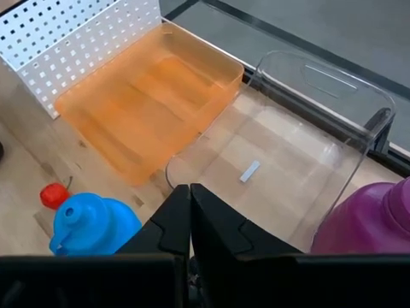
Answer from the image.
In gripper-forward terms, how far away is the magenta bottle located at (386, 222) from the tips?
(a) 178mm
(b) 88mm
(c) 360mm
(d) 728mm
b
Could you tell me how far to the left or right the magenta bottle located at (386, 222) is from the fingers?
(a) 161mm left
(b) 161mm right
b
